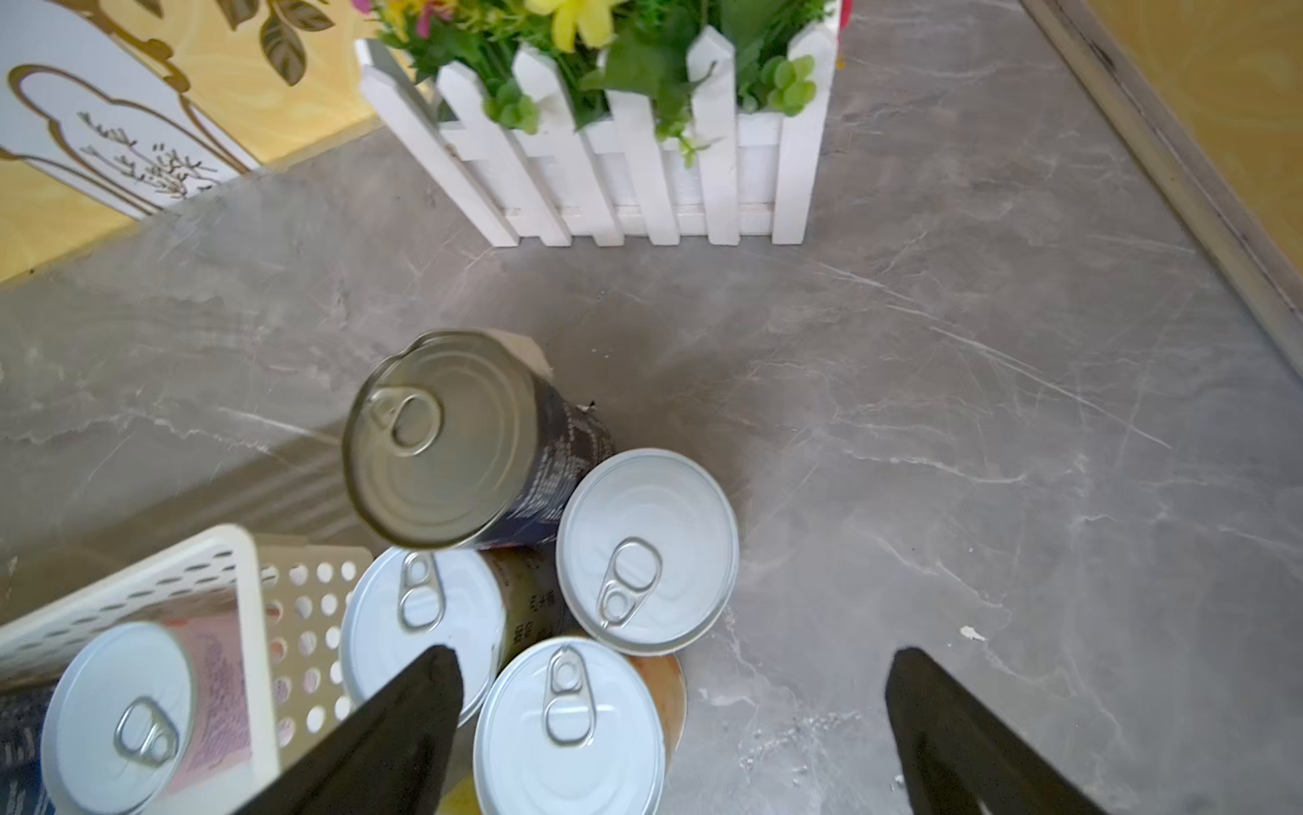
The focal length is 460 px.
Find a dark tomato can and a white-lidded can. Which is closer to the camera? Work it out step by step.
Dark tomato can: pixel (472, 451), depth: about 15.6 cm
White-lidded can: pixel (649, 521), depth: about 18.8 cm
Comparison: 15.6 < 18.8
Closer to the camera: dark tomato can
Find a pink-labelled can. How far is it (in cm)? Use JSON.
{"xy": [146, 720], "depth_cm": 20.0}
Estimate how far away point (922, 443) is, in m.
0.238
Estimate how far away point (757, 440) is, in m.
0.250
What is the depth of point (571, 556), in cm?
18.9
